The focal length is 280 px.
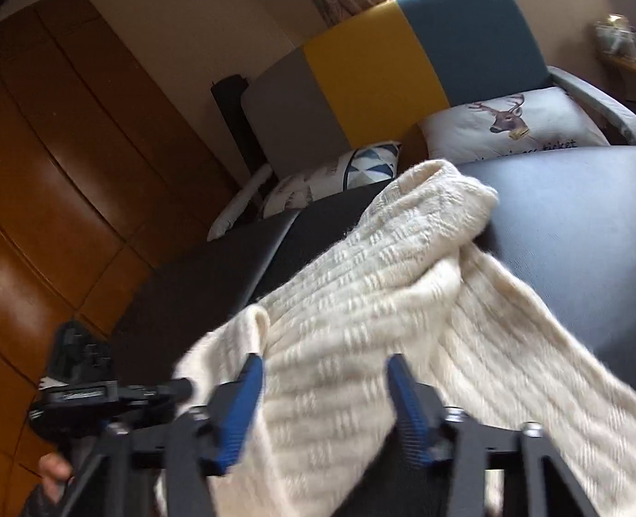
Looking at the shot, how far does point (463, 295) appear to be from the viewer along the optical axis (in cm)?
18.4

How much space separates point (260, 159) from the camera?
1.17m

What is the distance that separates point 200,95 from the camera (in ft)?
3.93

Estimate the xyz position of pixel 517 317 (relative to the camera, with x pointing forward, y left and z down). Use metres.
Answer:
(0.147, -0.130, 0.035)

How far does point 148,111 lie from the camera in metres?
1.13

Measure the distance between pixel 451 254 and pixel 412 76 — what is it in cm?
79.8

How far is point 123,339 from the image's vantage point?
566 millimetres

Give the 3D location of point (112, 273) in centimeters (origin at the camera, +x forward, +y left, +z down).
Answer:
(95.2, 85.9, 4.1)

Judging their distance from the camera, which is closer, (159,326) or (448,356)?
(448,356)

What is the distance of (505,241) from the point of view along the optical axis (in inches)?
8.25

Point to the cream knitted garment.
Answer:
[370,311]

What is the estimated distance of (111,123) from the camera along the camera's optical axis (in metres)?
0.97

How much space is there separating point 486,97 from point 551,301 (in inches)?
31.33

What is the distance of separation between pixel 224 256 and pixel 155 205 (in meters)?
0.91

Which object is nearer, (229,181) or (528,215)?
(528,215)

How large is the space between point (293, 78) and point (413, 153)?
0.50 m

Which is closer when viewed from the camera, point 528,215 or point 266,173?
point 528,215

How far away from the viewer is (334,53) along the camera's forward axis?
757 millimetres
